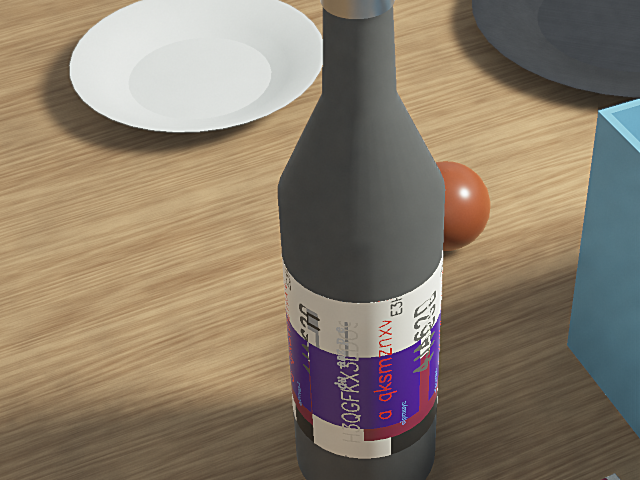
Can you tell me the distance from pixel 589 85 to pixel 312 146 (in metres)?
0.429

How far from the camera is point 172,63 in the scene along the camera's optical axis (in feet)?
3.252

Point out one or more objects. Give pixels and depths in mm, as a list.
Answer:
- plate (196,62): 991 mm

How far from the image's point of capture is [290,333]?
63.0cm

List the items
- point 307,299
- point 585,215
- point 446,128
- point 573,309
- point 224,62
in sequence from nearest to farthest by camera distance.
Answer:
point 307,299 → point 585,215 → point 573,309 → point 446,128 → point 224,62

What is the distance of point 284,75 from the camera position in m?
0.966

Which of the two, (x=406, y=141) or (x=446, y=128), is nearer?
(x=406, y=141)

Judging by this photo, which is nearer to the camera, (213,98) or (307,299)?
(307,299)

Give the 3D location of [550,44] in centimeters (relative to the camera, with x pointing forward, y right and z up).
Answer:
(99.2, 17.7, 15.0)

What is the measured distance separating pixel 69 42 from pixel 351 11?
22.24 inches

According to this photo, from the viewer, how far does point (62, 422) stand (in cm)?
73.1

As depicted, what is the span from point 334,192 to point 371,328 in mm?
75

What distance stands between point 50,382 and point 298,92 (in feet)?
0.953

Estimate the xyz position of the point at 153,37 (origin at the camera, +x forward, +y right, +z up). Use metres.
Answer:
(1.012, -0.130, 0.159)

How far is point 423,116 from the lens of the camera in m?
0.936

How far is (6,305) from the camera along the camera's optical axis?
0.804 metres

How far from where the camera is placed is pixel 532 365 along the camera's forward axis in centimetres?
75.1

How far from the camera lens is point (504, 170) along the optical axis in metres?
0.886
